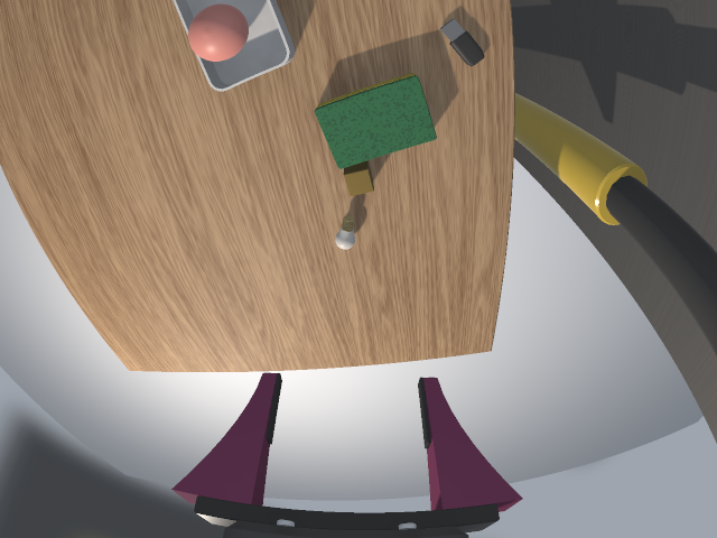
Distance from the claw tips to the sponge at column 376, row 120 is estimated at 26.4 cm.
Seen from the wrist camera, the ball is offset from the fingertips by 11.6 cm left.
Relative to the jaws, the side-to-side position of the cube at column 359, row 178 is 0.2 cm right.
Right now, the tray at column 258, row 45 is 32.1 cm from the gripper tips.
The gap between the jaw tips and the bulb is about 28.8 cm.
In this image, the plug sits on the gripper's right.
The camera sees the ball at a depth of 24.0 cm.
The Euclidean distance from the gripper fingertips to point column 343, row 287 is 35.2 cm.
